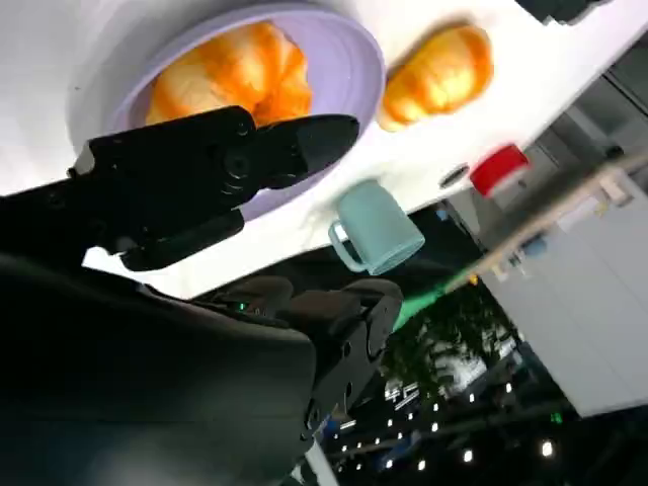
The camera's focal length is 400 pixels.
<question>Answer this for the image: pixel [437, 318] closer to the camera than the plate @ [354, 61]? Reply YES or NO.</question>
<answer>NO</answer>
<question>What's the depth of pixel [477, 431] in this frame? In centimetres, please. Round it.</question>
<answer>474 cm</answer>
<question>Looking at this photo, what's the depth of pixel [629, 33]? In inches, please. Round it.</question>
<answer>21 in</answer>
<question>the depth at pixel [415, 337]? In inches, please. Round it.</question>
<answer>169 in</answer>
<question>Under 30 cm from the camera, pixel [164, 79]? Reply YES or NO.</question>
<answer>YES</answer>
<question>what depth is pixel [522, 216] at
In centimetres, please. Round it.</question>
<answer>206 cm</answer>
